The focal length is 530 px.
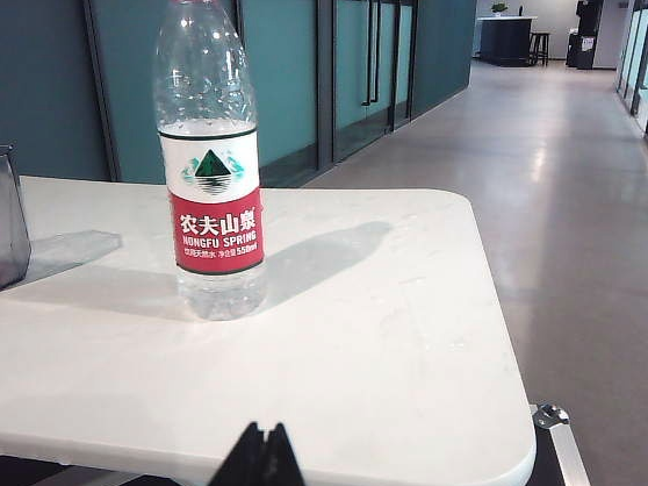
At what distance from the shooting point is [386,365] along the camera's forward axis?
318mm

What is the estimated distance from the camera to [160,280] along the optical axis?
16.99 inches

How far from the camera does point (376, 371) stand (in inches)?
12.31

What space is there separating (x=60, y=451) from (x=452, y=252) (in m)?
0.340

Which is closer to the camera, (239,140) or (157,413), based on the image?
(157,413)

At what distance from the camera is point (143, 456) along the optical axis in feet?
0.836

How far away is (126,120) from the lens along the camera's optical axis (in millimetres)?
2274

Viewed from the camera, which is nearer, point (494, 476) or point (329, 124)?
point (494, 476)

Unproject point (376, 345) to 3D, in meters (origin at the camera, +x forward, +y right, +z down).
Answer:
(0.338, 0.034, 0.066)

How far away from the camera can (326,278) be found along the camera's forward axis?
0.430m

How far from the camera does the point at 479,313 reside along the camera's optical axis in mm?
374

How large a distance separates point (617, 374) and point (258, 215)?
4.869ft

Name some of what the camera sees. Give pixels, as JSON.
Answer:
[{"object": "tall clear plastic bottle", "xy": [211, 149]}]

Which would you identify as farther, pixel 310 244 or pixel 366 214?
pixel 366 214

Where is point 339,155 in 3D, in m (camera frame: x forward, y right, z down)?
(3.808, 0.113, -0.634)

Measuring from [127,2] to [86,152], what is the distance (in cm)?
65.1

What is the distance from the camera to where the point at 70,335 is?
35.4 centimetres

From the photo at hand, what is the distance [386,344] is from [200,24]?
22.5 cm
